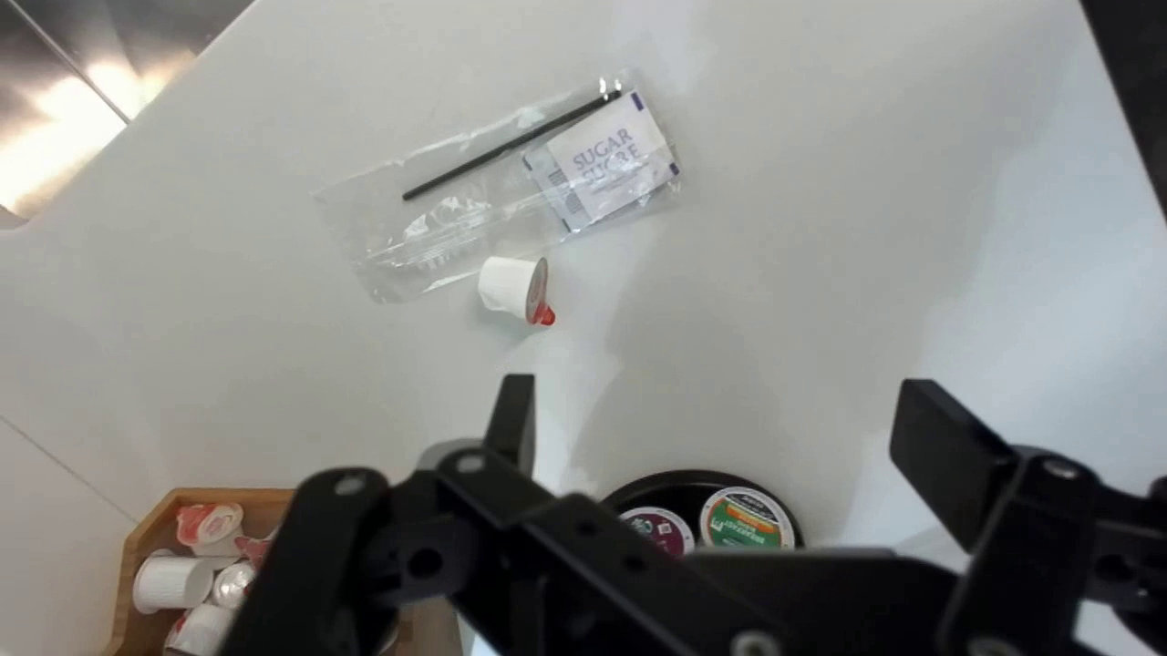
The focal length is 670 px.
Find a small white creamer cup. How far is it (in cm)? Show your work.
Pixel: (507, 285)
Endpoints: (477, 290), (546, 292)
Size in the image = √((546 - 477)² + (292 - 290)²) = 69 px
Actual size ≈ 3.5 cm
Depth = focal length · actual size / size in the image = 670 · 3.5 / 69 = 34.0 cm
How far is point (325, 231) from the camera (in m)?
0.34
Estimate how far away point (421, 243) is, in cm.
34.5
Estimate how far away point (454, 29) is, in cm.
30.1
